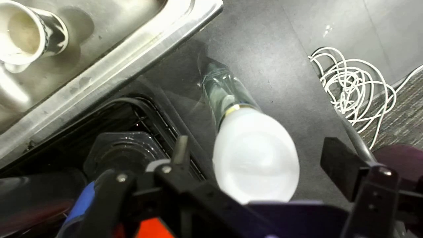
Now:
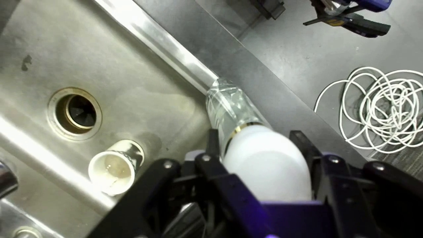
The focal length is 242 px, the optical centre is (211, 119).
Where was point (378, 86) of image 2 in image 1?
[336, 70]
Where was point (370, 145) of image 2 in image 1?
hidden
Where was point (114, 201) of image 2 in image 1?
[19, 89]
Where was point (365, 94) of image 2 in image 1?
[322, 75]
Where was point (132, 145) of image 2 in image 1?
[52, 16]
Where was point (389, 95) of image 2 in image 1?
[343, 81]
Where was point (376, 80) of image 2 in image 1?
[335, 64]
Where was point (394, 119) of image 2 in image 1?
[341, 104]
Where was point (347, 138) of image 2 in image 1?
hidden
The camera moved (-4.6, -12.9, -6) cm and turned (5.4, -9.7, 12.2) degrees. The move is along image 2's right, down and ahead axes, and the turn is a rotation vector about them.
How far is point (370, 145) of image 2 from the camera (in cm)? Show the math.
Match in image 1: hidden, so can't triangulate
Depth by eye ≈ 131.5 cm
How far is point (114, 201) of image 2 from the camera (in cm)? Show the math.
Match in image 1: (19, 89)
Lens distortion: small
With the camera's turn undone = (19, 89) rotated by (-5.4, 9.7, -12.2) degrees = (79, 147)
Shift in y = 147 − 201 = -54 px
Pixels from centre = 147 − 119 = 28 px
Depth = (focal length × move down − pixels from centre × move ahead) ÷ shift = (242 × (-12.9) − 28 × (-6)) ÷ (-54) = (-3121.8 − (-168)) ÷ (-54) = -2953.8 ÷ (-54) = 54.7 cm
